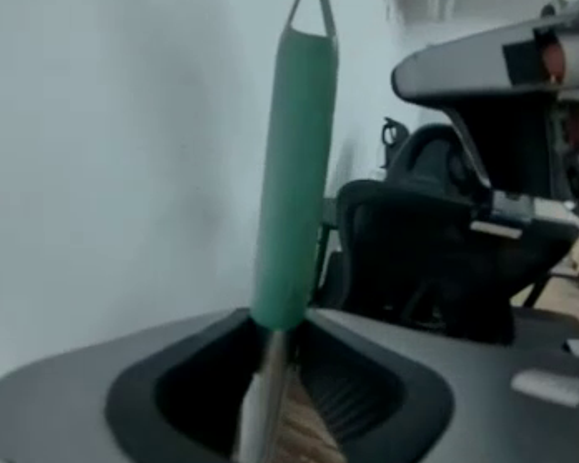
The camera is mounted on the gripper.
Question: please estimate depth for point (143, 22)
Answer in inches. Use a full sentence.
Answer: Point (143, 22) sits 10.5in from the camera.

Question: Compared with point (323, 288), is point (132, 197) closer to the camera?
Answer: Yes

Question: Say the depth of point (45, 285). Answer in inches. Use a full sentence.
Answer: In this image, the depth of point (45, 285) is roughly 11.0in.

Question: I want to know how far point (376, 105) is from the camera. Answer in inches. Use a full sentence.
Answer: In camera coordinates, point (376, 105) has a depth of 70.5in.

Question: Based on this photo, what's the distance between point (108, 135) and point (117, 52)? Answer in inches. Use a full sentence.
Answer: The estimated distance from point (117, 52) to point (108, 135) is 5.0in.

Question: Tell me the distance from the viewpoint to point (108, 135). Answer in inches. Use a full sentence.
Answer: Point (108, 135) appears at a camera distance of 11.9in.

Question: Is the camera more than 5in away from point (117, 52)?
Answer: Yes

